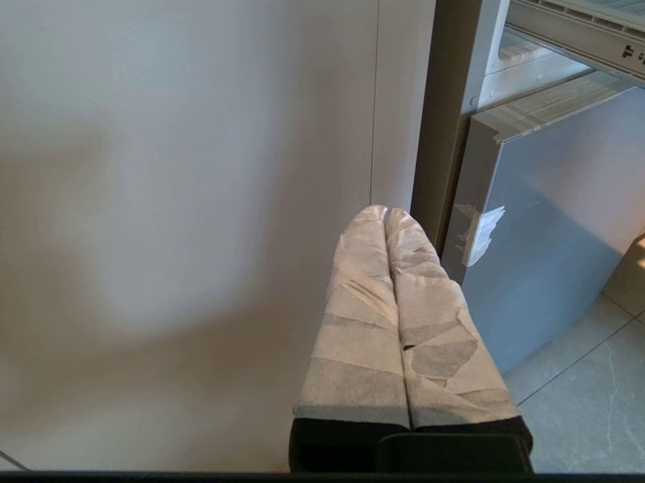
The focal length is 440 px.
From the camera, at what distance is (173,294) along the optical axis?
0.468 metres

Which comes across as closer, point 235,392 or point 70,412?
point 70,412

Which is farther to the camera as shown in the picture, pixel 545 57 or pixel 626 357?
pixel 626 357

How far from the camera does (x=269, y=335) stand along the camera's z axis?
1.970ft

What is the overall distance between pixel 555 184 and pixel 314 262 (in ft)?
1.100

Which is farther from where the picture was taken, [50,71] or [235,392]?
[235,392]

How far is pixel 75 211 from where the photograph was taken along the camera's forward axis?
0.360 m

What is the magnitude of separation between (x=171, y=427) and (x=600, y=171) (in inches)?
28.07

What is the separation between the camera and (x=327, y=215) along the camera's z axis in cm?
51.0

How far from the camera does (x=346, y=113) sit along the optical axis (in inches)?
17.06

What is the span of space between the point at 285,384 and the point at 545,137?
513 mm

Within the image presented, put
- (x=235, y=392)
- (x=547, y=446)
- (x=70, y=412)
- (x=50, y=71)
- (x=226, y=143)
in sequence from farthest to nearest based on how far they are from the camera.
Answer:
(x=547, y=446) > (x=235, y=392) > (x=70, y=412) > (x=226, y=143) > (x=50, y=71)

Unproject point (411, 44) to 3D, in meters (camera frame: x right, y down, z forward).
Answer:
(0.084, -0.188, 0.419)

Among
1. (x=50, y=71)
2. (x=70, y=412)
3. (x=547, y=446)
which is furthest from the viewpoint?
(x=547, y=446)

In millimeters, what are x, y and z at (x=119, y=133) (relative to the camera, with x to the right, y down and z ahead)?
(-153, -81, 339)

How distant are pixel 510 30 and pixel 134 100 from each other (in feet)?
1.302

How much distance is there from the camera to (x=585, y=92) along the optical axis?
52.2 centimetres

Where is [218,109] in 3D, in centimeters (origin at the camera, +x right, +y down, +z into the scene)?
(-8.5, -10.8, 36.4)

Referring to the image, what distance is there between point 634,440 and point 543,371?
0.238 metres

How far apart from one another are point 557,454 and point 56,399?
991mm

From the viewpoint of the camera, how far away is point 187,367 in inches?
21.90

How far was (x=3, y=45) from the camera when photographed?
273 mm

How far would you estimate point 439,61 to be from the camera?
1.560 feet
